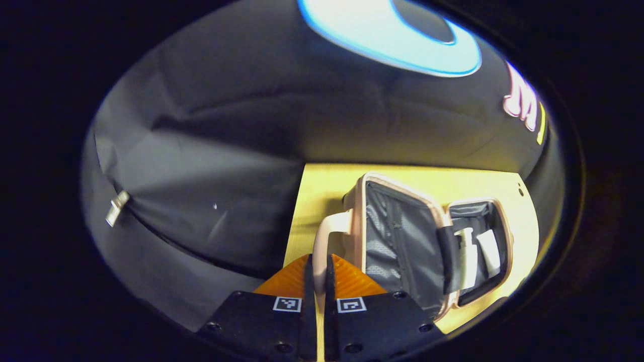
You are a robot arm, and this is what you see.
Query: What's the camera's distance to the pink suitcase at x=397, y=241 in centimetres? Just the number.
Result: 24.7
Query: What's the camera's distance to the spot at x=438, y=167 in centimetres? Just the number.
Result: 45.0
Query: What's the camera's distance to the spot at x=302, y=266 in centimetres? Just the number.
Result: 11.3
Query: What's the camera's distance to the spot at x=383, y=234 in centimetres? Just the number.
Result: 25.2
Query: What's the camera's distance to the spot at x=325, y=269 in centimetres? Just the number.
Result: 11.3
Query: What's the camera's distance to the spot at x=277, y=287 in centimetres? Just the number.
Result: 8.1
Query: How far off is the spot at x=225, y=173 from whoever took this picture in centimetres? Just the number.
Result: 33.3
